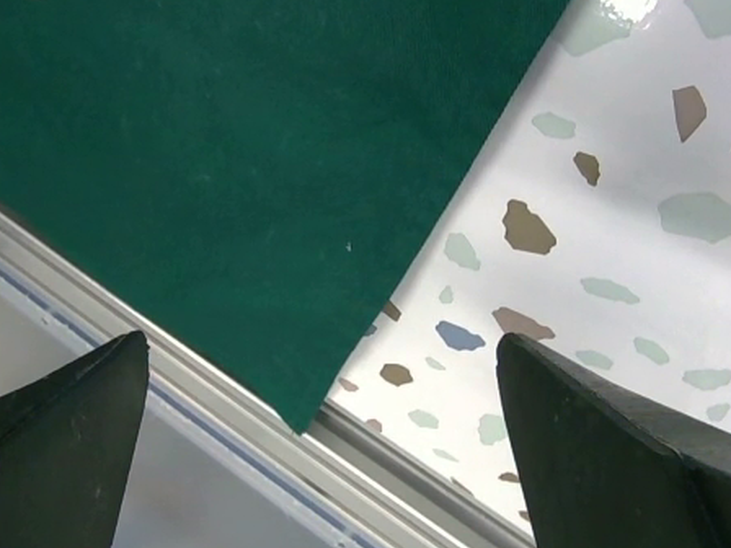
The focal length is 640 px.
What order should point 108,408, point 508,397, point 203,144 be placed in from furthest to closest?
point 203,144, point 508,397, point 108,408

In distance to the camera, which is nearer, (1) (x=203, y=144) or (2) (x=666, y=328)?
(2) (x=666, y=328)

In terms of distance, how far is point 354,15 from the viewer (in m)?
0.18

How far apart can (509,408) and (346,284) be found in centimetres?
11.5

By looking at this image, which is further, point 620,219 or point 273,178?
point 273,178

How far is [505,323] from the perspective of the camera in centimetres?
22.5

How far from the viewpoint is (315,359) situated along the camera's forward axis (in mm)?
286

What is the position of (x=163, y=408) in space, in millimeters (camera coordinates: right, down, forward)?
(-129, 86, 403)

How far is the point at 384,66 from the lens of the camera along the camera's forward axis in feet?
0.61

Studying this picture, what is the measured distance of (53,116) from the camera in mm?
282

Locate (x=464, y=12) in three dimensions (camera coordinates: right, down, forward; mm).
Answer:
(25, -67, 165)

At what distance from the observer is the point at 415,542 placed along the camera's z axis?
0.34 m

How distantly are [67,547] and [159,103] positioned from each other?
0.595ft

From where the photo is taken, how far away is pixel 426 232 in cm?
21.3

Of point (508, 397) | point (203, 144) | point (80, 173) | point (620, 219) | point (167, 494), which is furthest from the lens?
point (167, 494)

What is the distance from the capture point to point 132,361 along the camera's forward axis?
13.5 centimetres

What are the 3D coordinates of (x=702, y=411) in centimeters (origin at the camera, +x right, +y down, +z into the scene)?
(10.4, 4.3, 20.4)

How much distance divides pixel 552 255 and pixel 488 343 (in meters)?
0.05

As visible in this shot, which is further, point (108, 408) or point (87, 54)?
point (87, 54)

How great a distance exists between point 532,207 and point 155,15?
143mm

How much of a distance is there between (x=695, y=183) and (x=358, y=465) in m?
0.22

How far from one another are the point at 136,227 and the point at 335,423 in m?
0.14

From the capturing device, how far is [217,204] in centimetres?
25.9
